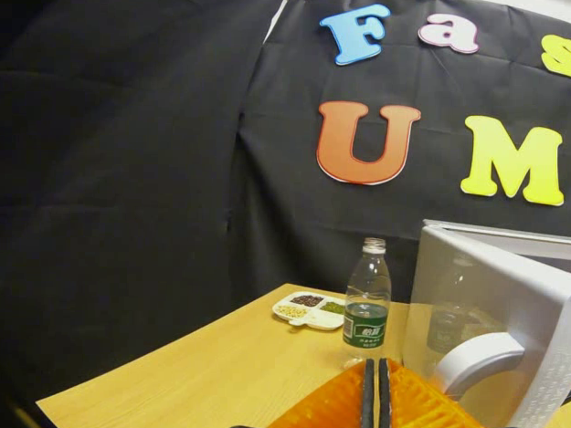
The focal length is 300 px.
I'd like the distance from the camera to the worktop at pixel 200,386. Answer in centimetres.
approximately 29.9 cm
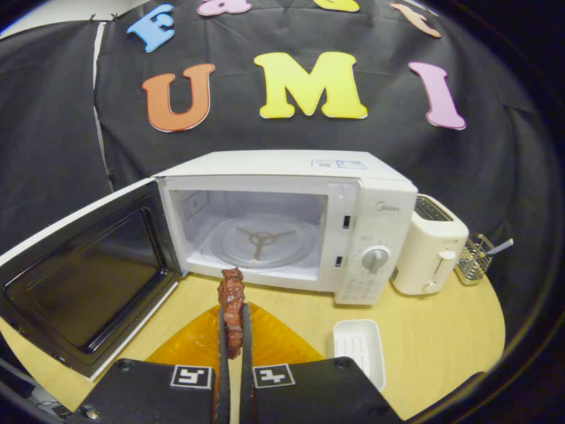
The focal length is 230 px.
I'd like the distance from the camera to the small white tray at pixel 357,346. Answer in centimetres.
approximately 26.5 cm
